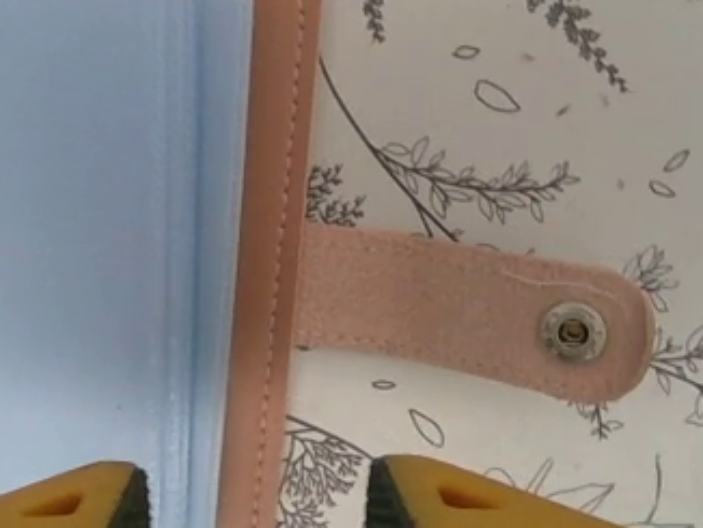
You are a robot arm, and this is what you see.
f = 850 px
The spot at pixel (479, 235) is how far from the spot at pixel (434, 22) in centimetres? 3.8
what's the real distance the spot at pixel (691, 488) to the spot at pixel (136, 207)
Give it in centimetres. 11.3
What is the distance between the camera and the spot at pixel (29, 235) in centimetres? 12.9
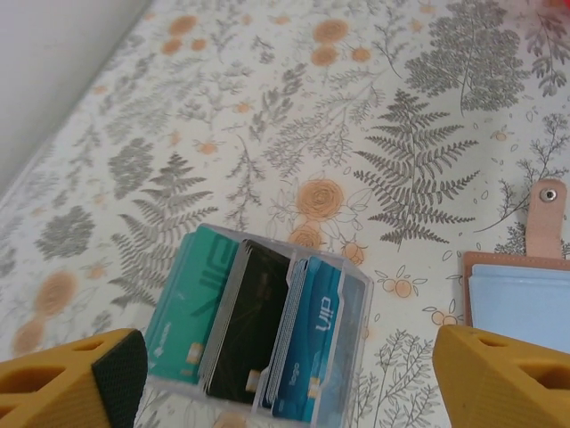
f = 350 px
The spot at pixel (217, 90) is how far from the spot at pixel (199, 390) in centimetres? 30.7
what's the real distance the spot at pixel (340, 99) to the spot at pixel (217, 300)
Give it in centimetres. 23.0
What is the distance between the camera and the spot at pixel (217, 90) in centimetres? 38.9
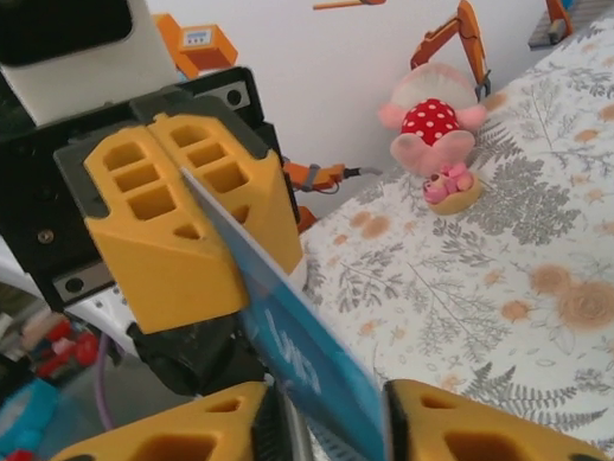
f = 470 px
The spot at pixel (226, 19) is how far from the spot at pixel (548, 280) in centimetres? 50.3
what's the real distance the spot at pixel (7, 275) to the spot at pixel (74, 408)
Give it in centimetres. 40.4
What is the distance between the camera and the spot at pixel (16, 49) in centimetres? 13.6
